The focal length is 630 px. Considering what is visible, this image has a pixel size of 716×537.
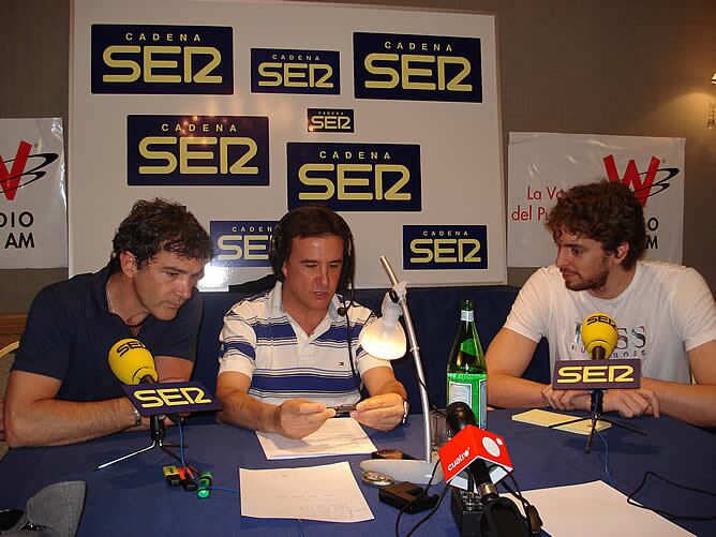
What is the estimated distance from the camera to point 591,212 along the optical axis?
7.80ft

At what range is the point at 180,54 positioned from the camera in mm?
3402

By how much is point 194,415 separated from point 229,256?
999mm

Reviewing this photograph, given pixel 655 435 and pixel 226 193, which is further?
pixel 226 193

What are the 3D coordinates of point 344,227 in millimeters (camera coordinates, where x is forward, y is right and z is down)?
(2346, -50, -153)

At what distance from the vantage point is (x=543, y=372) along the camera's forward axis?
3277 mm

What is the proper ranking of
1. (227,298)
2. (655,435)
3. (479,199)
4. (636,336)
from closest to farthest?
(655,435)
(636,336)
(227,298)
(479,199)

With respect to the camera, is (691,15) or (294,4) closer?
(294,4)

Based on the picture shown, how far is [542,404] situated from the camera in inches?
79.5

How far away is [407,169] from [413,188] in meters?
0.11

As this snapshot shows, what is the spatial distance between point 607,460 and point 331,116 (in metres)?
2.53

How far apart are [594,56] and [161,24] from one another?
8.78 feet

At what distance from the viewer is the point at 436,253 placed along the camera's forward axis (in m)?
3.58

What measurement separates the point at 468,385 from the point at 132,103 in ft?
8.65

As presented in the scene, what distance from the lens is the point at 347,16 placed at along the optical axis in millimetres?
3557

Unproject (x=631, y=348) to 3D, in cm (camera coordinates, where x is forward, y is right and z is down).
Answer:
(231, 101, 30)

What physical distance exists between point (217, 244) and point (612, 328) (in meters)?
2.18

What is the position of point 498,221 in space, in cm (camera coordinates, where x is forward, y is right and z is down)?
(365, 82, -28)

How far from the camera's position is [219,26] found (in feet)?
11.2

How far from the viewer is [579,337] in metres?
2.40

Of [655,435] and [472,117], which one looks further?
[472,117]

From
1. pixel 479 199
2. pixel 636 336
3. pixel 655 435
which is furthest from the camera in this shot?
pixel 479 199

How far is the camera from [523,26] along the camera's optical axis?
13.0 ft
